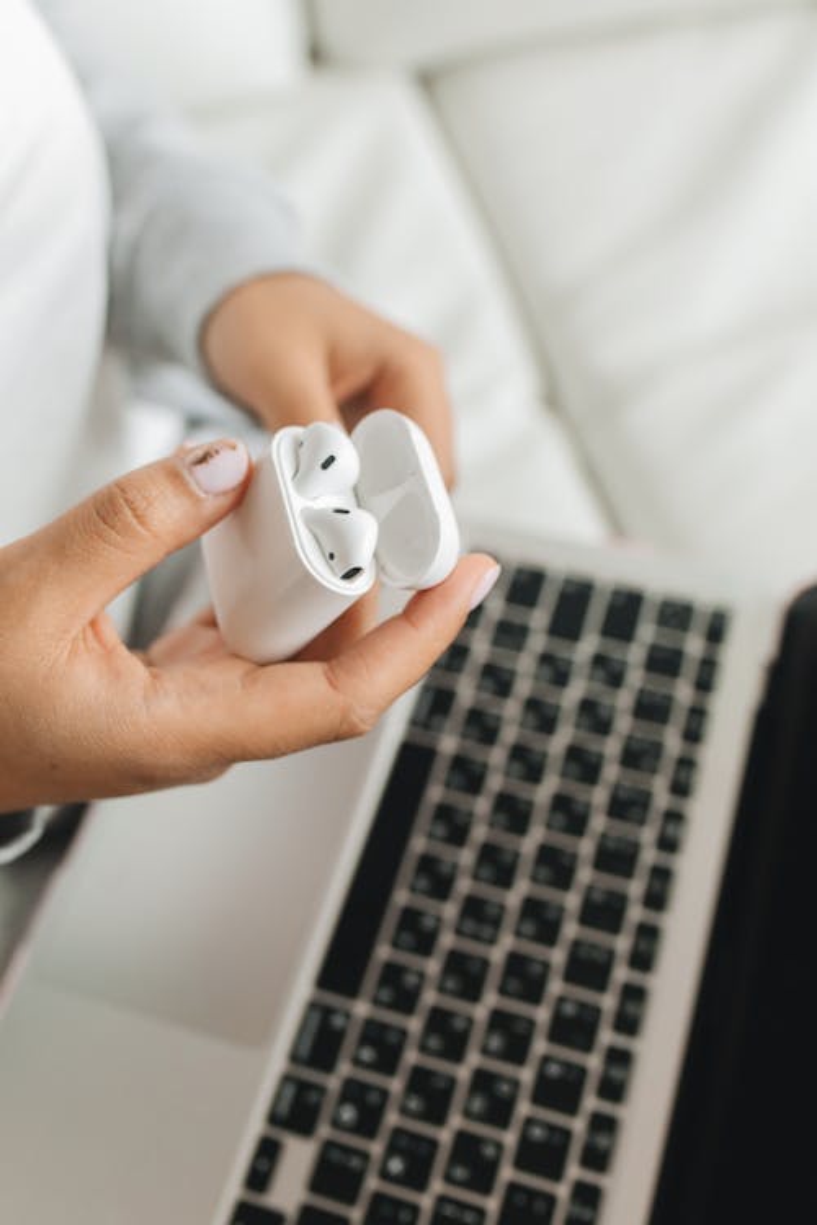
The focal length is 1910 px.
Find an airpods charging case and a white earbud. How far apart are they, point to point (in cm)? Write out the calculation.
Airpods charging case: pixel (291, 559), depth ~ 43.2 cm
White earbud: pixel (325, 461), depth ~ 43.3 cm
Gap in the image plane ~ 2.3 cm
Depth gap = 43.3 - 43.2 = 0.1 cm
Total distance = sqrt(gap in the image plane**2 + depth gap**2) = sqrt(2.3**2 + 0.1**2) = 2.3 cm
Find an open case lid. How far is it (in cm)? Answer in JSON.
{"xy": [406, 500], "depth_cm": 43.8}
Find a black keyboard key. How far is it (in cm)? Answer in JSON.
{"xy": [376, 873], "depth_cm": 57.9}
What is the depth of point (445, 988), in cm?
56.2
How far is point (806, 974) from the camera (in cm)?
56.7
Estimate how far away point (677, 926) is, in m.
0.575
